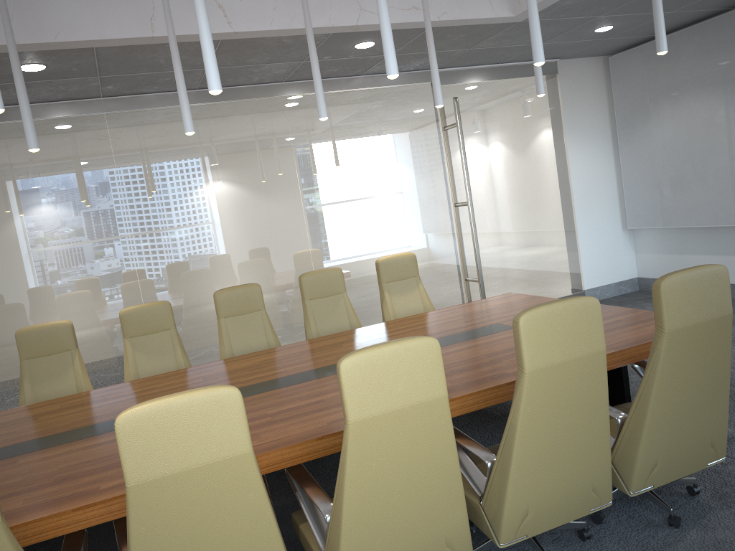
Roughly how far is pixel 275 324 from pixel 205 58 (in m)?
4.76

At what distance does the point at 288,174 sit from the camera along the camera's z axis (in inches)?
300

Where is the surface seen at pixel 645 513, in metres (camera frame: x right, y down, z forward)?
(1.56, 1.33, 3.57)

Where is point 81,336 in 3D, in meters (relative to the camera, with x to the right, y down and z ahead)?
(-3.09, 0.66, 6.88)

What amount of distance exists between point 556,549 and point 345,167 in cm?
544

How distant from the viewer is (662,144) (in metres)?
8.49

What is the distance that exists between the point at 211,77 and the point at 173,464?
194 cm

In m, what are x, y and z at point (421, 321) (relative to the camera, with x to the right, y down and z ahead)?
(0.46, 0.39, 5.41)

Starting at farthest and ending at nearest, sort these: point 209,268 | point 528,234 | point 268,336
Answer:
point 528,234
point 209,268
point 268,336

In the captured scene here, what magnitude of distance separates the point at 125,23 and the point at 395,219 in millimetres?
4106

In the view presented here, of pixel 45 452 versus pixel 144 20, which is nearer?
pixel 45 452

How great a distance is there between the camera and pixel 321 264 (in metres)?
7.81

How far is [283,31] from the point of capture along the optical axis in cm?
539

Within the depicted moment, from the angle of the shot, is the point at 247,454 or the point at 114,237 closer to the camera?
the point at 247,454

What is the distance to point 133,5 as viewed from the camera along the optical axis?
16.1ft

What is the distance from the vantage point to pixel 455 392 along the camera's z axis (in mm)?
3381

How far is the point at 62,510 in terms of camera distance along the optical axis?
2658mm

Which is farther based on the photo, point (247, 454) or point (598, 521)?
point (598, 521)

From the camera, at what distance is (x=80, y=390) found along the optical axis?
517 cm

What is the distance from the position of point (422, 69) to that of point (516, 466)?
20.5 ft

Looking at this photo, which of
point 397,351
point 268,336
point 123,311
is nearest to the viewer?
point 397,351

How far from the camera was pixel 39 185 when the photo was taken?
667 cm

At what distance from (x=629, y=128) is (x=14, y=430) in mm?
8290
